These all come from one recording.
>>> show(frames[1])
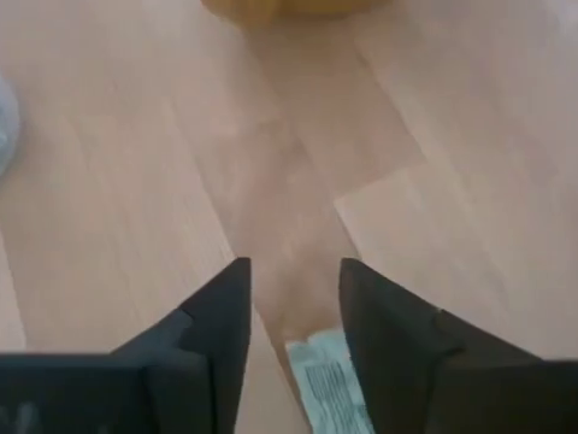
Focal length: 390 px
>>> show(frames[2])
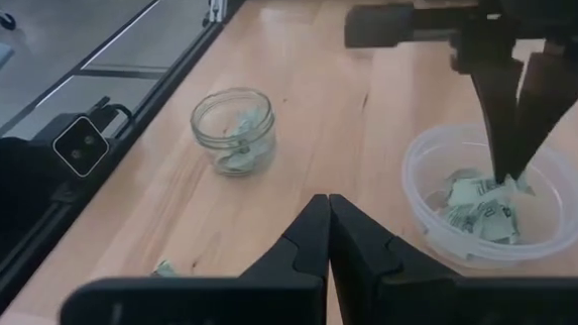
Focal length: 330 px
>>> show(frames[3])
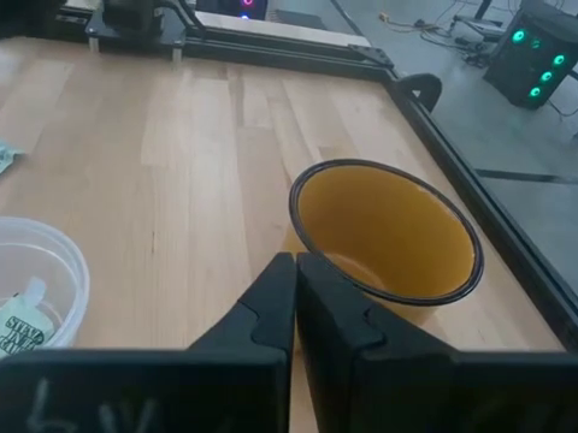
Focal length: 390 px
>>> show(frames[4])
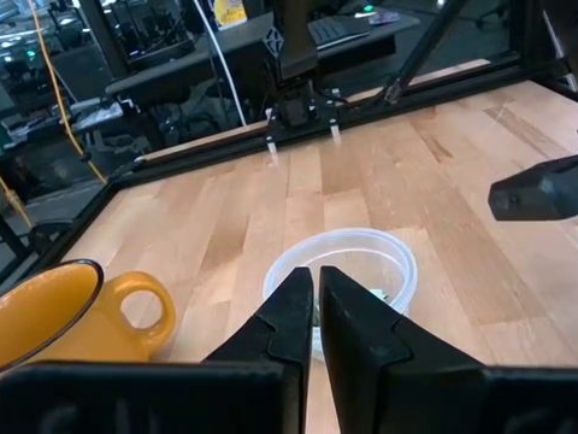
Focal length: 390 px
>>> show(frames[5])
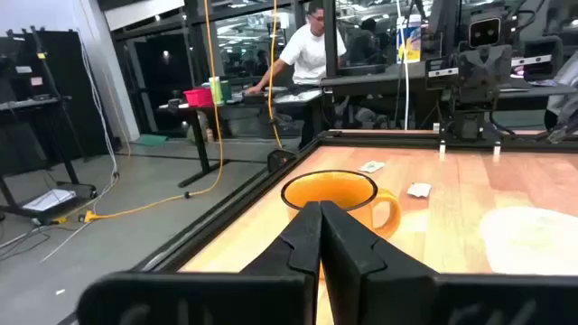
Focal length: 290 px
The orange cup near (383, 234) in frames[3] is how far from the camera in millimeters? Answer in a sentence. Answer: Judging by eye, the orange cup near (383, 234) in frames[3] is 284 mm from the camera.
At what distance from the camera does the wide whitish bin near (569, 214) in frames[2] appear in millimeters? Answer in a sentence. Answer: The wide whitish bin near (569, 214) in frames[2] has a depth from the camera of 180 mm.
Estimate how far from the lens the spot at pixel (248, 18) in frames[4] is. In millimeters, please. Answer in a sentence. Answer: The spot at pixel (248, 18) in frames[4] sits 1343 mm from the camera.
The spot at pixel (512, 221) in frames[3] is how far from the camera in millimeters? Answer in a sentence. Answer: Along the camera's viewing axis, the spot at pixel (512, 221) in frames[3] is 402 mm out.
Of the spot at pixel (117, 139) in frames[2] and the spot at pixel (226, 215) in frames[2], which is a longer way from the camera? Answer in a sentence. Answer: Measured from the camera, the farther of the spot at pixel (117, 139) in frames[2] and the spot at pixel (226, 215) in frames[2] is the spot at pixel (117, 139) in frames[2].
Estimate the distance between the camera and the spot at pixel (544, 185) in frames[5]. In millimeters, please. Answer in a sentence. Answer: In camera coordinates, the spot at pixel (544, 185) in frames[5] has a depth of 489 mm.
